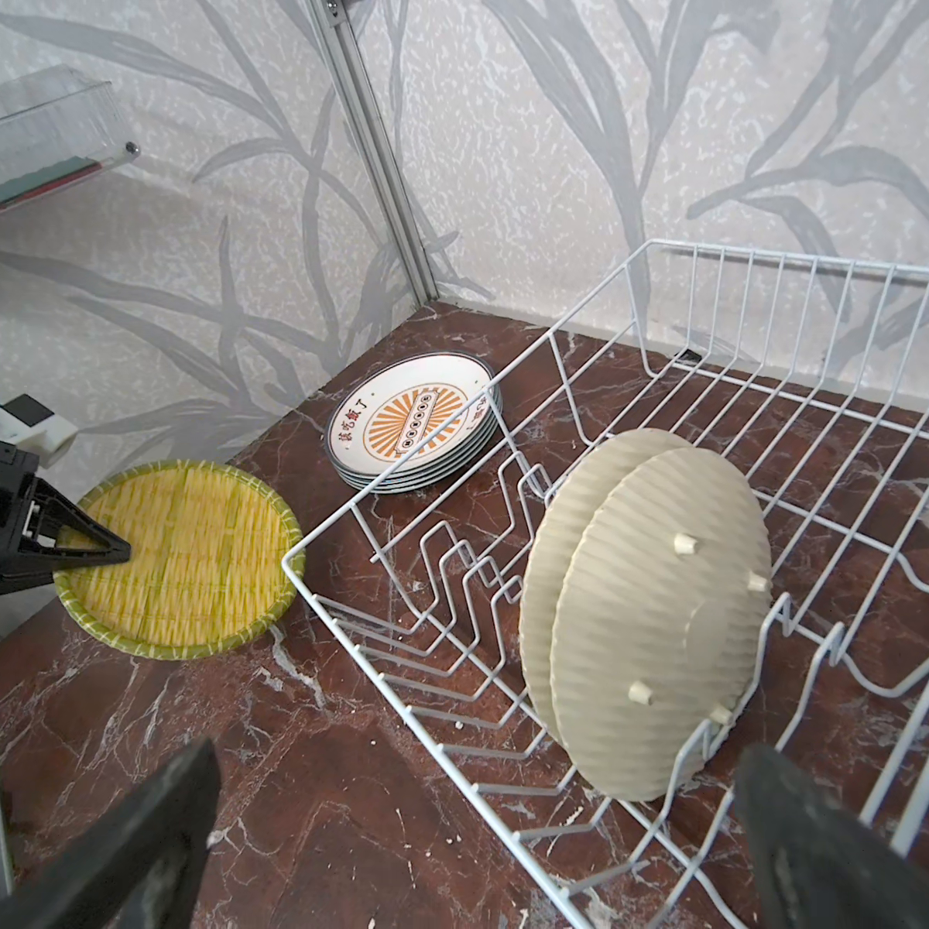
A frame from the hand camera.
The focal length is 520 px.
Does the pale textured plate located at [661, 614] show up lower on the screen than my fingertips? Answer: No.
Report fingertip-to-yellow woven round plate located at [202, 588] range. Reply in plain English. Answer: Around 39.6 centimetres to the yellow woven round plate located at [202, 588].
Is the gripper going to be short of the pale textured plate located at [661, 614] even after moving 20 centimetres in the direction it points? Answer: No
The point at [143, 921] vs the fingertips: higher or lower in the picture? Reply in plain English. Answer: In the picture, the point at [143, 921] appears lower than the fingertips.
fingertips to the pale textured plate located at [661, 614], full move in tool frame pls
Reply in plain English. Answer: The TCP reaches the pale textured plate located at [661, 614] after a tool-frame translation of 9.0 centimetres right, 8.3 centimetres down and 13.4 centimetres forward.
